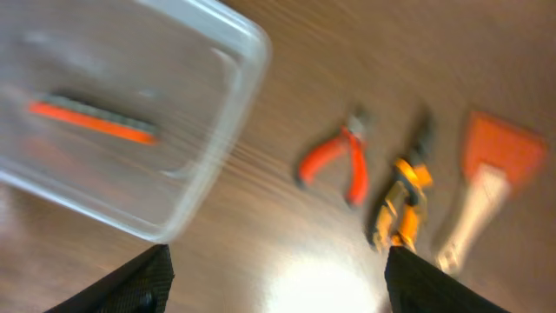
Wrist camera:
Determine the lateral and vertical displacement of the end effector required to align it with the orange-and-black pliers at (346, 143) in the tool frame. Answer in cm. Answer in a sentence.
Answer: It's 7.8 centimetres right and 4.8 centimetres down in the gripper's frame.
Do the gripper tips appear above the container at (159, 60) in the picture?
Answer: No.
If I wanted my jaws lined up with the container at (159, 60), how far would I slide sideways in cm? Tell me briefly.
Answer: Should be 12.4 centimetres left.
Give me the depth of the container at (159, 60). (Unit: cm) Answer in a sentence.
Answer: It's 29.5 centimetres away.
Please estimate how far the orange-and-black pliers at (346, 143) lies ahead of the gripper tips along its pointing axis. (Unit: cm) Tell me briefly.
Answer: 22.3 centimetres.
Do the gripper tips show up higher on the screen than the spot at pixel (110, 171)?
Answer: No.
